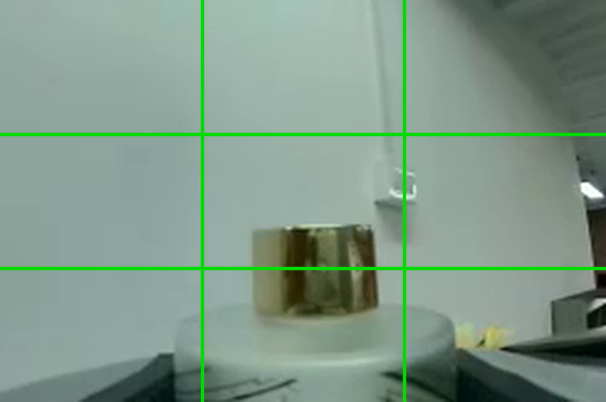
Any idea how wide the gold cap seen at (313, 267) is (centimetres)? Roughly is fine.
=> approx. 3 cm
